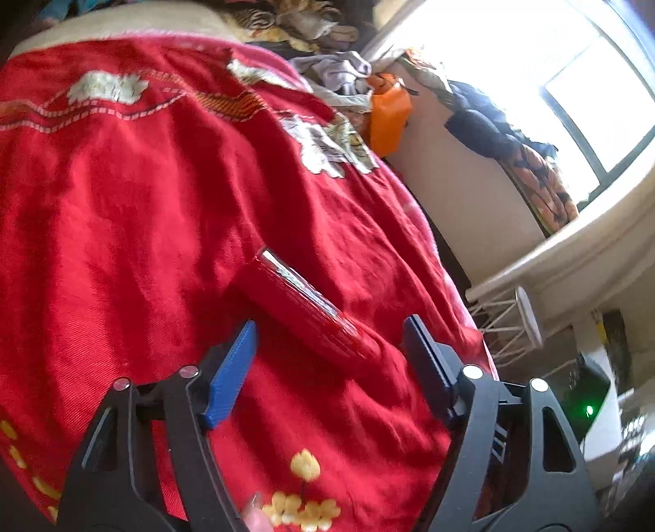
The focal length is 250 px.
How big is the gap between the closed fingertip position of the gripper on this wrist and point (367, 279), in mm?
67

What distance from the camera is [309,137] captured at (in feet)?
0.862

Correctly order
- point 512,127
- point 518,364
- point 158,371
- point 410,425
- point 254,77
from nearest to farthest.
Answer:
point 158,371, point 410,425, point 254,77, point 512,127, point 518,364

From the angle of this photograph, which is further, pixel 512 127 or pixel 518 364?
pixel 518 364

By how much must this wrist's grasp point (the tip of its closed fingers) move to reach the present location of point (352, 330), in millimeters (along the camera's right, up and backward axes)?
(14, -4, -5)

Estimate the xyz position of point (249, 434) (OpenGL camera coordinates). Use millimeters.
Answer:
(-37, -82, -94)

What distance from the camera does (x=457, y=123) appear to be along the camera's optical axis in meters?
1.110

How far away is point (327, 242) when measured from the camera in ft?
0.586

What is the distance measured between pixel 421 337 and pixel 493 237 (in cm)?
142.2

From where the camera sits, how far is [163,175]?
0.137 meters

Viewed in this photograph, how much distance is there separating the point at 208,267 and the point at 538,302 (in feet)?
4.914

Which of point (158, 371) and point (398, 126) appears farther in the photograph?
point (398, 126)

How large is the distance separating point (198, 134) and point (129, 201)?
92 mm

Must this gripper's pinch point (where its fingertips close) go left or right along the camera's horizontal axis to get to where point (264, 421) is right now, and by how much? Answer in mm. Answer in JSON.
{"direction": "left", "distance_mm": 30}

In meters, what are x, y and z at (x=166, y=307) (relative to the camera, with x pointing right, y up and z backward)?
(-0.078, -0.023, -0.103)

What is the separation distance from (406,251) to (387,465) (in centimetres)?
18.7

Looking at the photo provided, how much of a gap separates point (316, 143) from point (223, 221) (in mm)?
169

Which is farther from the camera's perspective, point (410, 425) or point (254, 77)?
point (254, 77)

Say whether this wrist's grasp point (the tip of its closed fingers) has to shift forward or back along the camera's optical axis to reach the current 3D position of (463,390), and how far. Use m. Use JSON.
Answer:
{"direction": "back", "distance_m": 0.064}

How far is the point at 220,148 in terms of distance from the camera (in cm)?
16.9

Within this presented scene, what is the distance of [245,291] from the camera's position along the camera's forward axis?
0.123m

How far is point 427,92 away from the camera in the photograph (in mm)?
1181

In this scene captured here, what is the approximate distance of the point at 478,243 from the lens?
1.264 m

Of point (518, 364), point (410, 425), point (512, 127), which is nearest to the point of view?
point (410, 425)

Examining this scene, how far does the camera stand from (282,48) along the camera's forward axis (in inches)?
38.85

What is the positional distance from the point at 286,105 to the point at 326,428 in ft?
1.118

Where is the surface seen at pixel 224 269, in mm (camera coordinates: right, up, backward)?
(-57, -5, -131)
